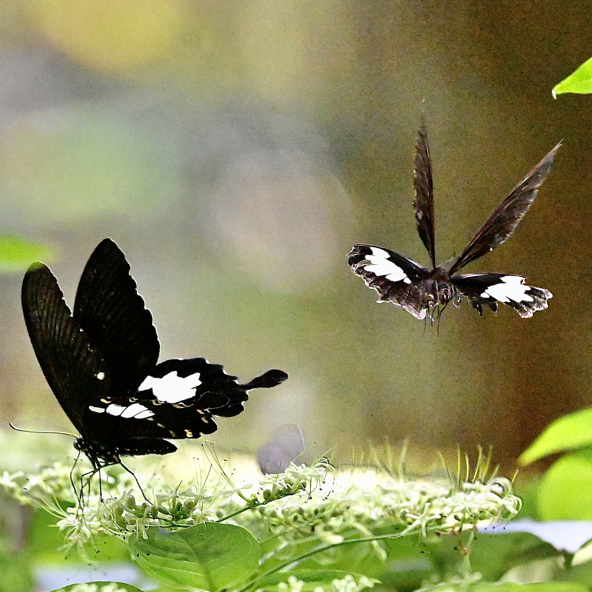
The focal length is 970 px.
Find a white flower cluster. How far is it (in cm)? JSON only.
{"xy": [386, 507], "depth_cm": 31.1}
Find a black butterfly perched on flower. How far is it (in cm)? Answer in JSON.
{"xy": [123, 364], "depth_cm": 30.0}
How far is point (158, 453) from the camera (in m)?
0.31
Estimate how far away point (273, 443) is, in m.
0.31
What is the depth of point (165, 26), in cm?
31.5
